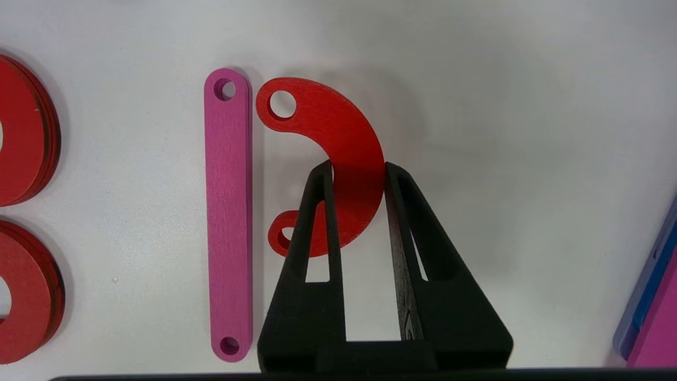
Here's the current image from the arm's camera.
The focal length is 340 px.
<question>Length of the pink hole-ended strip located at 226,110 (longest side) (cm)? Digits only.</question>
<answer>12.8</answer>
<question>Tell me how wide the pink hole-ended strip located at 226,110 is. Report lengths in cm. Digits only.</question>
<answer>1.9</answer>
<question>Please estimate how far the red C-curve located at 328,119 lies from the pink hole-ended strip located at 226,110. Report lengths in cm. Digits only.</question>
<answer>4.7</answer>
